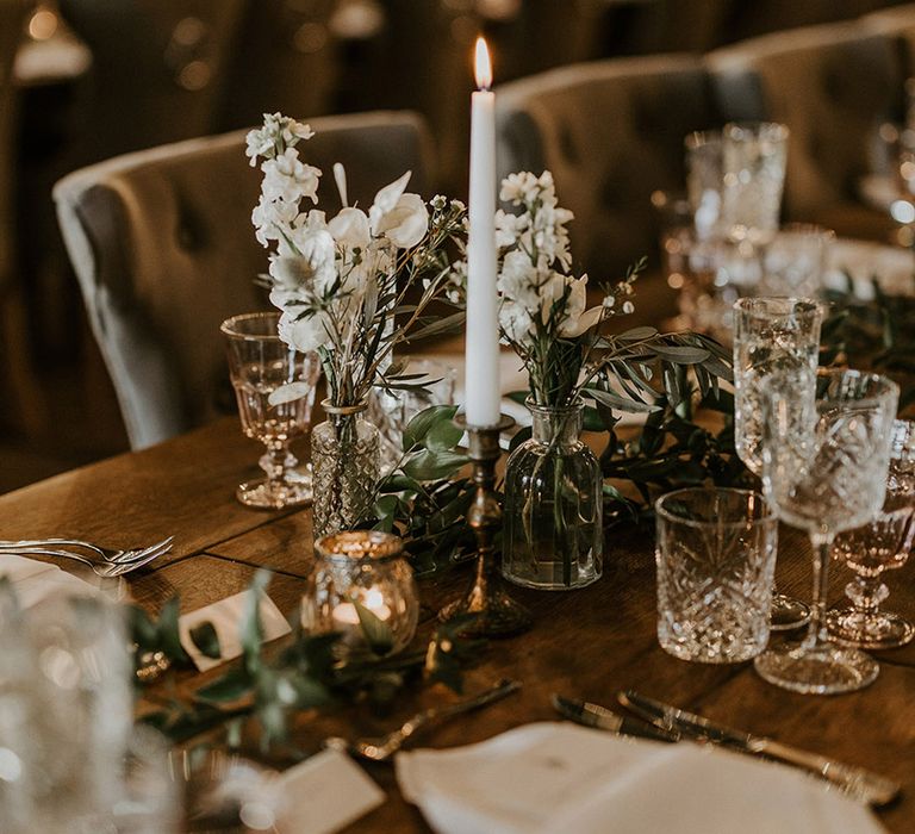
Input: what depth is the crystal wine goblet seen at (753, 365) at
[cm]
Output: 159.7
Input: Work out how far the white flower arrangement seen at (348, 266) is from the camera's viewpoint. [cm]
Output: 151.1
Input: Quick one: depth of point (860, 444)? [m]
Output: 1.379
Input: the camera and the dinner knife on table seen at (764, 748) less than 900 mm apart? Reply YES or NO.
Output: NO
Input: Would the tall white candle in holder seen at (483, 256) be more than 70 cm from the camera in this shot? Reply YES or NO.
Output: YES
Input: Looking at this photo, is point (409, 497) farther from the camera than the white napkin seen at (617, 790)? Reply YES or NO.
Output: YES
